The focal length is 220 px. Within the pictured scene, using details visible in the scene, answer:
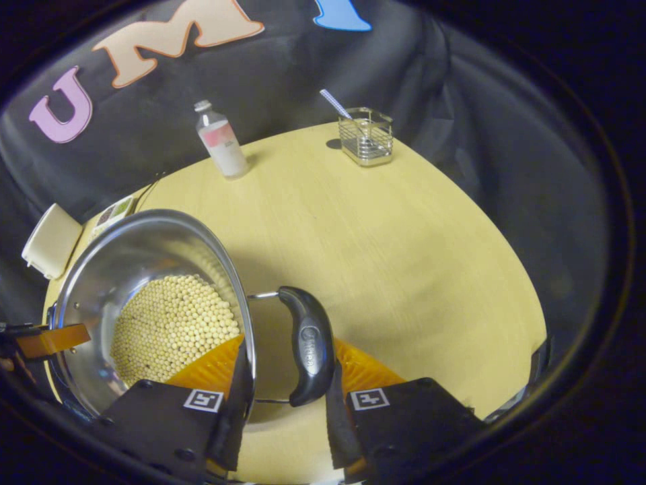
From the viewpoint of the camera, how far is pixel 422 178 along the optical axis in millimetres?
341

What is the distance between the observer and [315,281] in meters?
0.248

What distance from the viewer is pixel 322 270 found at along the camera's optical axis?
0.255 metres

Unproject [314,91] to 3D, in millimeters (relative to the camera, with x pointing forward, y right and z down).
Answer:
(432, 3, -440)

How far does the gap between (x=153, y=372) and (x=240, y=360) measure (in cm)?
14.7

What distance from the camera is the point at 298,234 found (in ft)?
0.964

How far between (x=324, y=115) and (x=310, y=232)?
1.431 feet

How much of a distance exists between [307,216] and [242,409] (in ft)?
0.923

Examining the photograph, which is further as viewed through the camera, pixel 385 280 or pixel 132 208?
pixel 132 208

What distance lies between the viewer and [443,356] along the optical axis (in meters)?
0.172

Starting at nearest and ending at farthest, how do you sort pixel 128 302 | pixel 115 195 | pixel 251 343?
pixel 251 343, pixel 128 302, pixel 115 195

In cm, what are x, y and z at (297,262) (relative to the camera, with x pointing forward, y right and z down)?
(26.6, -3.2, 2.8)

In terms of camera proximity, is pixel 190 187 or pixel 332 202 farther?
pixel 190 187

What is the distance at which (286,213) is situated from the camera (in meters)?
0.322

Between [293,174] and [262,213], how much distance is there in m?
0.116

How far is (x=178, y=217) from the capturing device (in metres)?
0.149

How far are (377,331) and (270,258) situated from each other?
0.165m

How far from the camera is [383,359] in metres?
0.182

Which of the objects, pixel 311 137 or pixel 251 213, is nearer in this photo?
pixel 251 213

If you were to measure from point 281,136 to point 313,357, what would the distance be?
0.575 m

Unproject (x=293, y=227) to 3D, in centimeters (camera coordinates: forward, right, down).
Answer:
(30.3, -4.2, -2.4)

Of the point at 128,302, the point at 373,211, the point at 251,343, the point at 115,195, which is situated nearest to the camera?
the point at 251,343

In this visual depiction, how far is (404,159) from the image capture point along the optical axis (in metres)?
0.379
